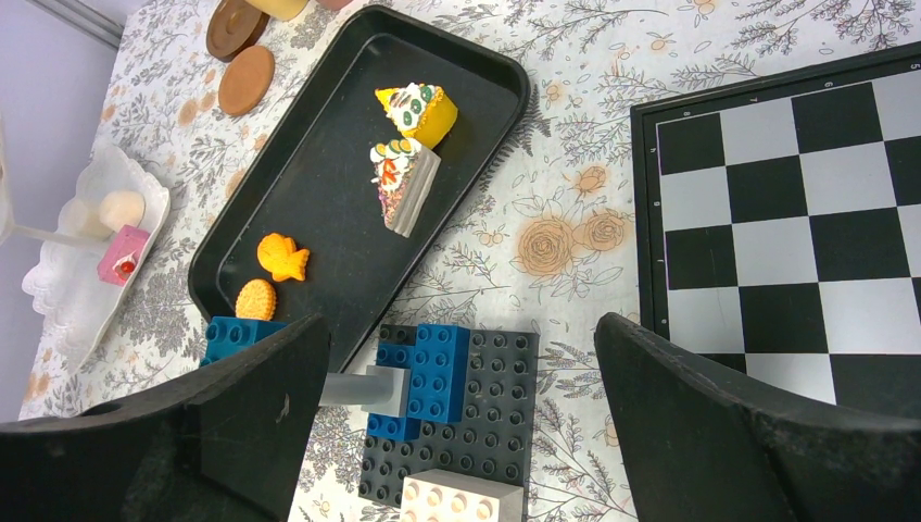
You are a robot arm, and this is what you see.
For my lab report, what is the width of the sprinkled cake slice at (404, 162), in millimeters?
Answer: 44 millimeters
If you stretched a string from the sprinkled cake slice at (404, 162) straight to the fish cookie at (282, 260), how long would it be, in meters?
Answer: 0.155 meters
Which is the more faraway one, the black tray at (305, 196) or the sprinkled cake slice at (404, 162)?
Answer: the black tray
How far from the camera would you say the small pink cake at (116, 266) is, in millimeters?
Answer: 540 millimeters
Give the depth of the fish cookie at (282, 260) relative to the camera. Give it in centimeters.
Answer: 42.8 centimeters
